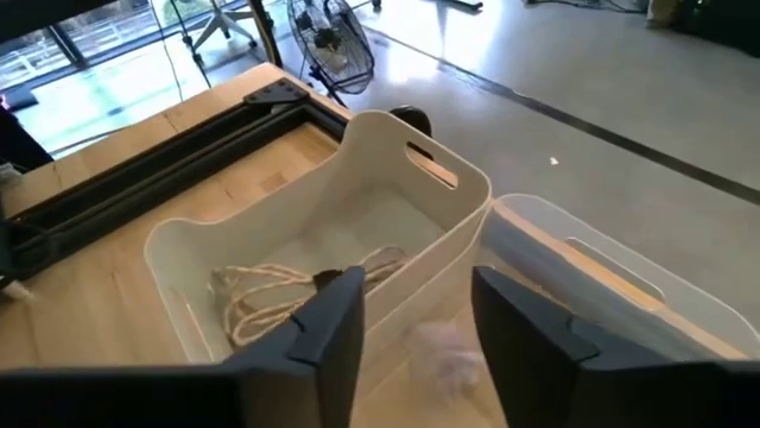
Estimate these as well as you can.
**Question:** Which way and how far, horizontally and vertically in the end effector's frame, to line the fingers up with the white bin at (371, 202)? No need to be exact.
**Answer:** Move the gripper 3 cm to the left and 5 cm down.

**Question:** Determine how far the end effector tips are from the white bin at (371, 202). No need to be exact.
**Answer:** My estimate: 24 cm.

